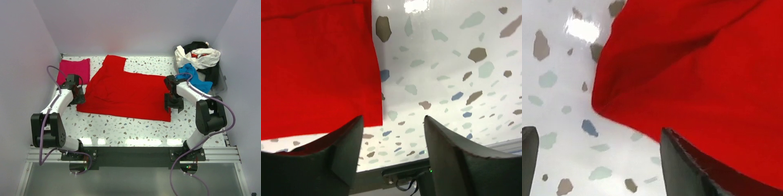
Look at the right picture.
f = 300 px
> Please report the distance between the fingertips and the red cloth seen at (x=749, y=66). Give it in cm. A rough figure will do. Tell me briefly.
Estimated at 10 cm.
